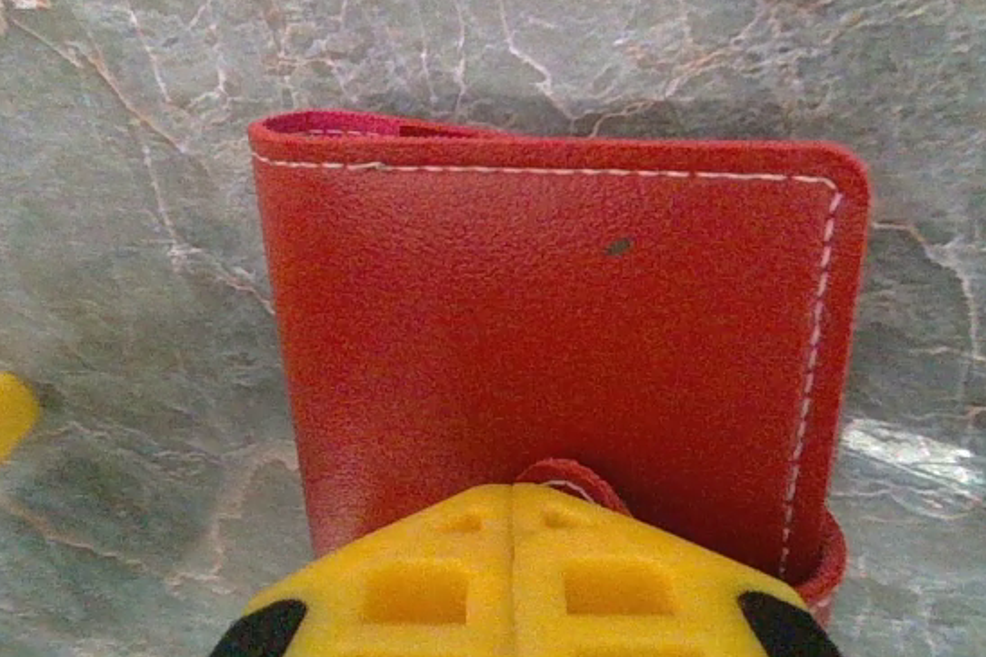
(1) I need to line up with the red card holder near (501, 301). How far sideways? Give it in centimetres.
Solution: I'd say 0.2 cm left.
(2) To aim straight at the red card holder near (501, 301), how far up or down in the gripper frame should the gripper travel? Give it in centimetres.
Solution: A correction of 3.0 cm up.
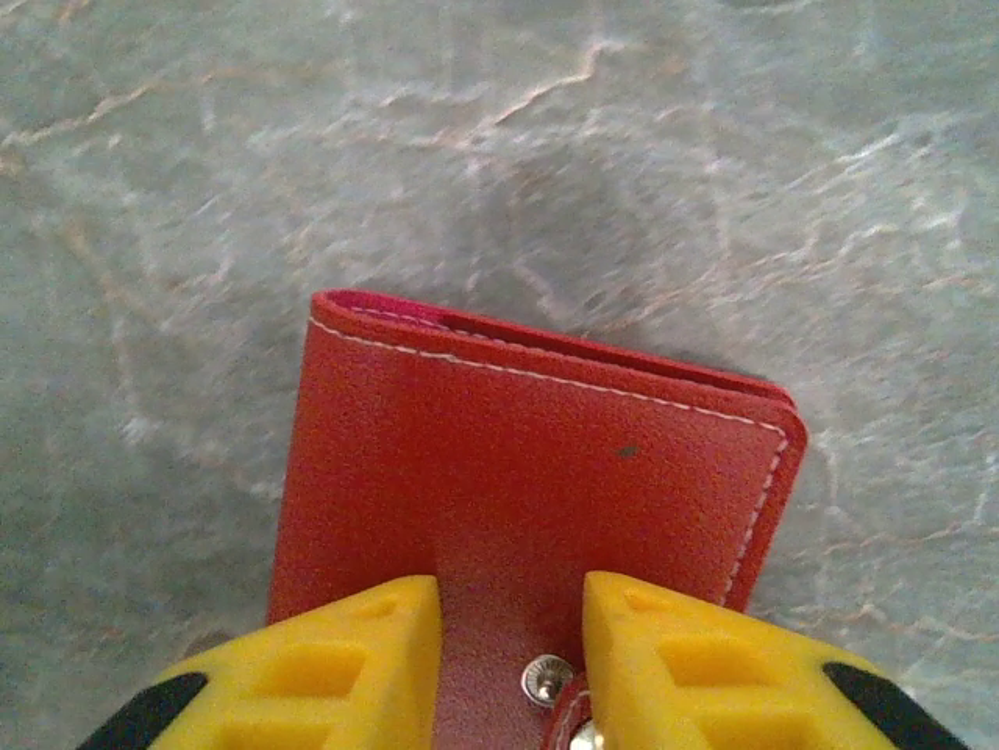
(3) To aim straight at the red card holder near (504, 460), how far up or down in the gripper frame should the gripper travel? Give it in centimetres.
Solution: A correction of 2.3 cm up.
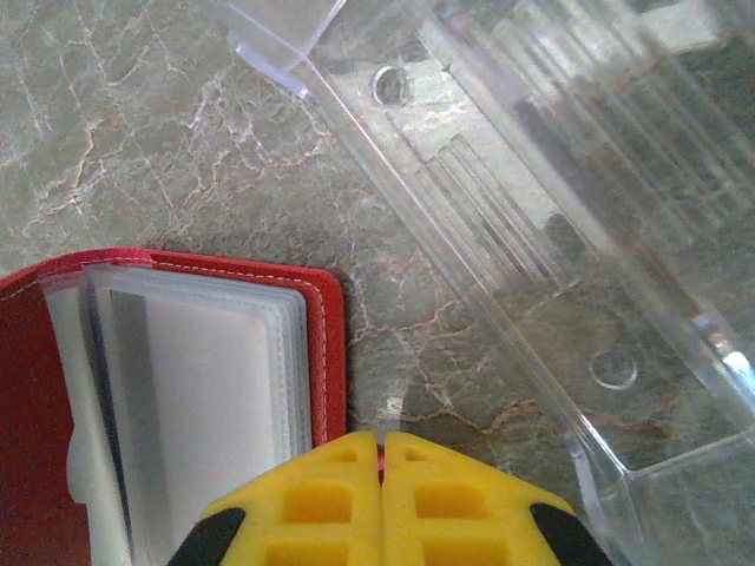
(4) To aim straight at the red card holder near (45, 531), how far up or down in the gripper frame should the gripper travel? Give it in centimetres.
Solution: A correction of 2.8 cm down.
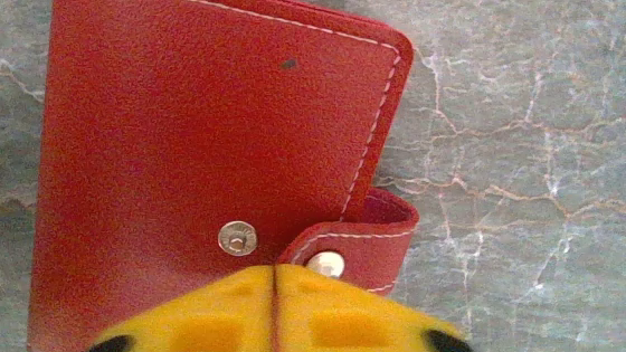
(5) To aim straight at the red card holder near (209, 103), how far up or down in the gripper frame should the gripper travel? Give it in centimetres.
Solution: A correction of 3.7 cm up.
